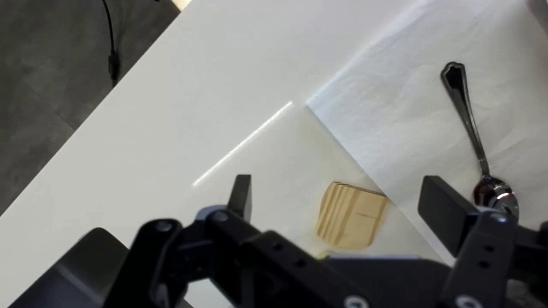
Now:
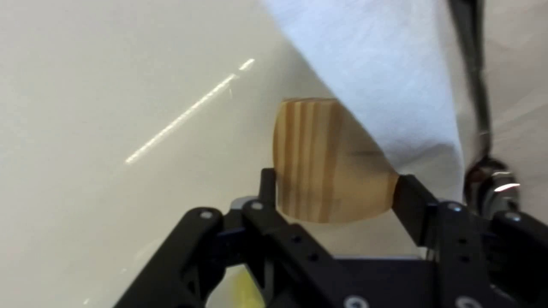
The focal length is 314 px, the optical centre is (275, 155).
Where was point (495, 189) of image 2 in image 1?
[496, 197]
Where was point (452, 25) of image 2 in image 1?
[448, 98]
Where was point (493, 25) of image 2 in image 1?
[475, 95]
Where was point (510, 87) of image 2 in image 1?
[495, 131]
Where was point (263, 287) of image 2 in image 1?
on the gripper
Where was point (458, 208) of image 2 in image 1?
on the gripper
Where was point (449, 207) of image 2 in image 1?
on the gripper
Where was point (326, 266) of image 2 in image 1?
on the gripper
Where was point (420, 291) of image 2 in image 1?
on the gripper
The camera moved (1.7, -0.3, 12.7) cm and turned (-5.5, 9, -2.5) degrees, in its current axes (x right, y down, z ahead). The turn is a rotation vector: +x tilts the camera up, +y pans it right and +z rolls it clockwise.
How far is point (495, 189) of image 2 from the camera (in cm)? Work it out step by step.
Same point in image 1: (496, 197)
Lens distortion: small
With the camera's turn undone = (496, 197) rotated by (5.5, -9, 2.5) degrees = (426, 172)
Shift in x = 426 - 495 = -69 px
Pixels from centre = 426 - 275 = 151 px
Depth = (focal length * move right - pixels from centre * move ahead) / shift = (314 * 1.7 - 151 * 12.7) / (-69) = (533.8 - 1917.7) / (-69) = -1383.9 / (-69) = 20.1 cm
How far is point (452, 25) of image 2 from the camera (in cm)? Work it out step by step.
Same point in image 1: (448, 98)
Lens distortion: small
With the camera's turn undone = (448, 98) rotated by (5.5, -9, 2.5) degrees = (394, 78)
Shift in x = 394 - 452 = -58 px
Pixels from centre = 394 - 275 = 119 px
Depth = (focal length * move right - pixels from centre * move ahead) / shift = (314 * 1.7 - 119 * 12.7) / (-58) = (533.8 - 1511.3) / (-58) = -977.5 / (-58) = 16.9 cm
